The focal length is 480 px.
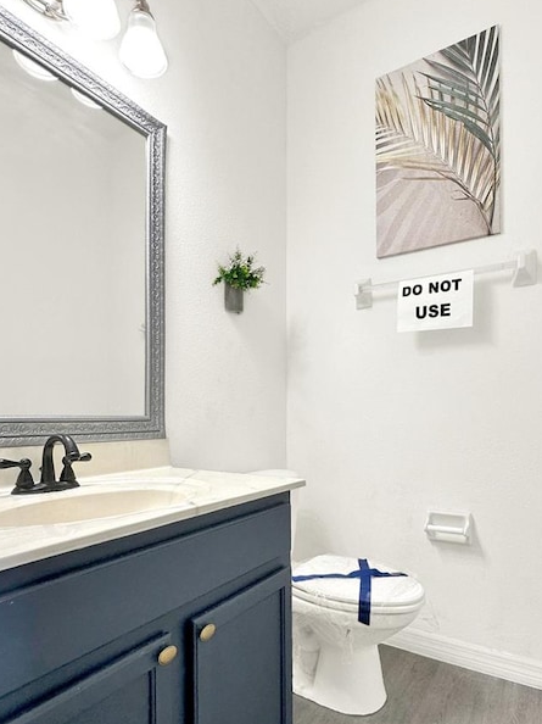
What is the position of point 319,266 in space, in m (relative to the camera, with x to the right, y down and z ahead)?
(0.23, -0.43, 2.28)

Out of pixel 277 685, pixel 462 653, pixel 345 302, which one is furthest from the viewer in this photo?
pixel 345 302

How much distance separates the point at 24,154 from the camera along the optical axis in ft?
4.33

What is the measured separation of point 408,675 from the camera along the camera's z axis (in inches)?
66.4

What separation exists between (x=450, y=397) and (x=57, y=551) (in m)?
1.58

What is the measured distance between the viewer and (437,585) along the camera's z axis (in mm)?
1843

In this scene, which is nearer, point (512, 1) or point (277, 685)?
point (277, 685)

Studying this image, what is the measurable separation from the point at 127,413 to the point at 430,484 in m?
1.20

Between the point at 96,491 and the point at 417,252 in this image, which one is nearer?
the point at 96,491

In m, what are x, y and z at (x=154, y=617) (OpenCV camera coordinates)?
(-0.21, 0.46, 0.83)

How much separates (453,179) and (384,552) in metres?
1.53

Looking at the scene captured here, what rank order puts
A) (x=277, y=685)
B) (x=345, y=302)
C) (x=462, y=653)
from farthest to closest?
(x=345, y=302)
(x=462, y=653)
(x=277, y=685)

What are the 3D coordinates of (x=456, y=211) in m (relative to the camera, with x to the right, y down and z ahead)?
(0.72, -0.57, 1.93)

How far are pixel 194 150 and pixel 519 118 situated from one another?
1.19m

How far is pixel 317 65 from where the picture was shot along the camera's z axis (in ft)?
7.82

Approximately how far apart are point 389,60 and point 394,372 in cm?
132

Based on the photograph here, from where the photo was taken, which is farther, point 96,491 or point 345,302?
point 345,302

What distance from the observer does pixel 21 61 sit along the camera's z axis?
1.31 metres

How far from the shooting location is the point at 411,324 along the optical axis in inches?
74.8

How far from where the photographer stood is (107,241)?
1.51 meters

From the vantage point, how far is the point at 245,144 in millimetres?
2154

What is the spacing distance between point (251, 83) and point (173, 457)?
1.65 metres

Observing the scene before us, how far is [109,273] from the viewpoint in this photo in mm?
1501
